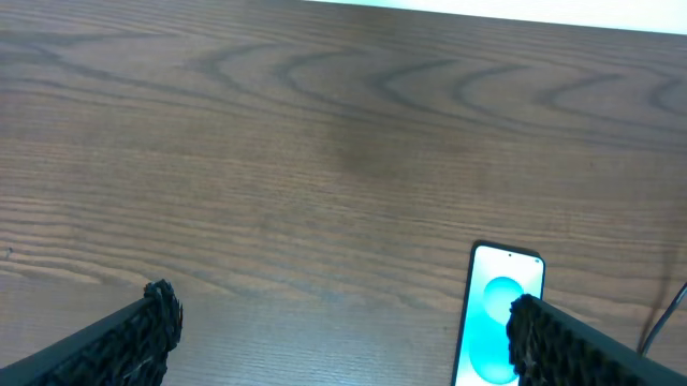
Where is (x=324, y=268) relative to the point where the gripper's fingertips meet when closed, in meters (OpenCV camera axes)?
(-0.021, 0.044, 0.263)

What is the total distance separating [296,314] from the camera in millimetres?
348

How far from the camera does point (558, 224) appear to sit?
376 millimetres

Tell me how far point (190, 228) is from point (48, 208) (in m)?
0.152

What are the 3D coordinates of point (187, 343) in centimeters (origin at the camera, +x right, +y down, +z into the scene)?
(-15.5, 14.7, 33.9)

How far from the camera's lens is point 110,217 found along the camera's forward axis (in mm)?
364

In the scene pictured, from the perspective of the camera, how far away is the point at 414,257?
1.193 feet

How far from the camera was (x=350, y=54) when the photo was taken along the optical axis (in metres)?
0.414

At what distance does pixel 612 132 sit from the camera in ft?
1.320

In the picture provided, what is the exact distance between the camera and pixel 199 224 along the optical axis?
0.365 meters

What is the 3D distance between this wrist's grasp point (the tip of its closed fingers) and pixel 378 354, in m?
0.278

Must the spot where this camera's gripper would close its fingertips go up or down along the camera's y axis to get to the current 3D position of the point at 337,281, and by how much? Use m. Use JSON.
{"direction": "down", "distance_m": 0.056}

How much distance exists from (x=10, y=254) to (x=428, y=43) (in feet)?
1.675

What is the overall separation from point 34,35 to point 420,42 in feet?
1.498

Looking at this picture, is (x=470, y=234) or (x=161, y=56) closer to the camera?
(x=470, y=234)

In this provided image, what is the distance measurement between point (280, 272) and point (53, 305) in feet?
0.744

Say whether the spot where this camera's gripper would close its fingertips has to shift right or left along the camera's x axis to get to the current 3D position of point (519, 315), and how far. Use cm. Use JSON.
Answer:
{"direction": "right", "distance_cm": 4.9}

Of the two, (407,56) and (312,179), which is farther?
(407,56)

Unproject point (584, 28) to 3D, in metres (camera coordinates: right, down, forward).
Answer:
(0.299, -0.207, 0.432)

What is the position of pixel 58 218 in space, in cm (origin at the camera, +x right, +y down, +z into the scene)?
(-30.2, 2.6, 36.2)

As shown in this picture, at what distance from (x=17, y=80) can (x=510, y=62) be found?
0.575 m

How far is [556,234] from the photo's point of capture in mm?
374

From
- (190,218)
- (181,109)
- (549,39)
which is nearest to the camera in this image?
(190,218)

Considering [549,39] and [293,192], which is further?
[549,39]

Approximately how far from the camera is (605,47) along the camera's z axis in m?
0.428

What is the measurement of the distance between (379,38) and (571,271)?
0.340 metres

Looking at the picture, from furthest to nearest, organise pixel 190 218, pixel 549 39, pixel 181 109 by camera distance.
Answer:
pixel 549 39 > pixel 181 109 > pixel 190 218
